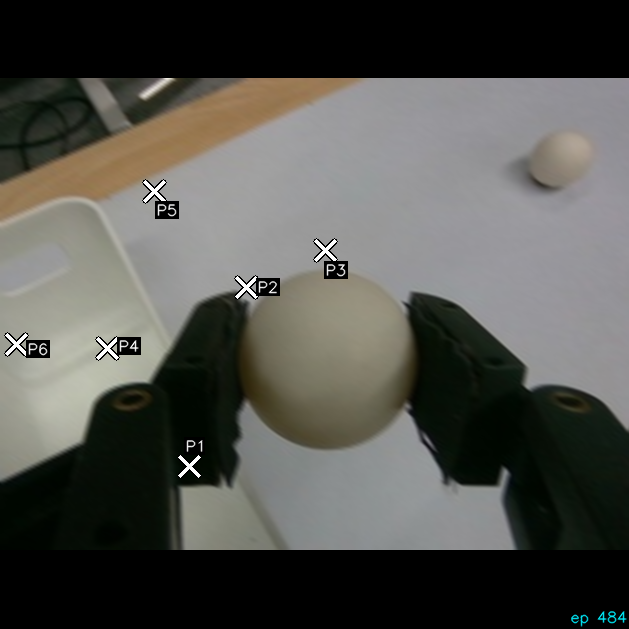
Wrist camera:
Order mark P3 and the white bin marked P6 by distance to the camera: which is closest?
the white bin marked P6
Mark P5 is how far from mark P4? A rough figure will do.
approximately 140 mm
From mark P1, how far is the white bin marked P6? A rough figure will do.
approximately 230 mm
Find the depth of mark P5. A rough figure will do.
approximately 337 mm
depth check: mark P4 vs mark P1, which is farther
mark P4
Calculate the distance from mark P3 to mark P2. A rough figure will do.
approximately 64 mm
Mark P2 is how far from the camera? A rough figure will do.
approximately 294 mm
